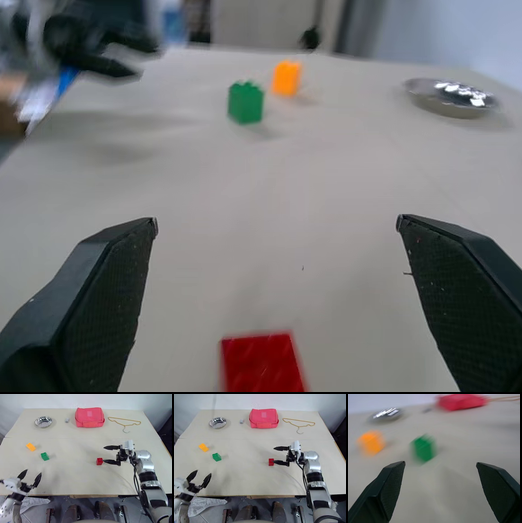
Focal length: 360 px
- closer: the spot at column 12, row 4 or the spot at column 126, row 287: spot at column 126, row 287
- true distance the red cube at column 261, row 374 to the spot at column 126, row 287 (cm): 8.3
- the spot at column 53, row 305 camera distance (cm): 6.0
- camera range to the red cube at column 261, row 374 (cm): 13.9
- the spot at column 115, row 295 distance from lens (cm): 7.3
